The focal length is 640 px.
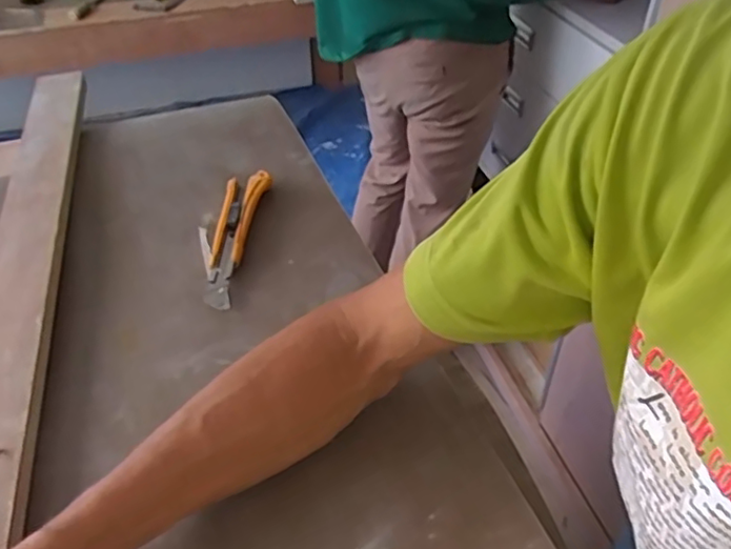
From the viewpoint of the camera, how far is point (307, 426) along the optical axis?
386 mm

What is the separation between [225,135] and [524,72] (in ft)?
2.858

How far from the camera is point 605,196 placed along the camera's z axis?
0.883ft

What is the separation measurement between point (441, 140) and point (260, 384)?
3.228 ft

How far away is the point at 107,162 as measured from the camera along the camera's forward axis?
0.670m

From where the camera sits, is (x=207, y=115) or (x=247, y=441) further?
(x=207, y=115)

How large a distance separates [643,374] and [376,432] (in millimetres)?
197

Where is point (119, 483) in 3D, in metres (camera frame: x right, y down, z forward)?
(-0.133, 0.113, 0.343)

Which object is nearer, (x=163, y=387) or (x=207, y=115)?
(x=163, y=387)

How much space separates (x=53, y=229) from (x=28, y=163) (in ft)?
0.437

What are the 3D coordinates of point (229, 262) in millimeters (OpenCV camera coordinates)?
(-118, -11, 555)

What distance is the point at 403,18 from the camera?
111.5 centimetres

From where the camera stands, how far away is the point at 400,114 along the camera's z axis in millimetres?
1309

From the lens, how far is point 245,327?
0.511 m

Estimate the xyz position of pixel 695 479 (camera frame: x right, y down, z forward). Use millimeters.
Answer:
(126, 78, 244)

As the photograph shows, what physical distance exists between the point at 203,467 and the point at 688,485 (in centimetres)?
24.1

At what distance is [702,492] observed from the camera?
24.2 centimetres

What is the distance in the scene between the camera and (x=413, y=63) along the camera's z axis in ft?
3.789

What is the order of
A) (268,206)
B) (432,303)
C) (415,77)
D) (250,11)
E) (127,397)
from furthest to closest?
(250,11) > (415,77) > (268,206) > (127,397) > (432,303)

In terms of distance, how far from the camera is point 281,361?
38.4 cm

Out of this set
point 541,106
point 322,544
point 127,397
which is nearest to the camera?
point 322,544

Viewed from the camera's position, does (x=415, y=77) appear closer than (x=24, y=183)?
No

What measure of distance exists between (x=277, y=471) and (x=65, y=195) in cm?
40.0
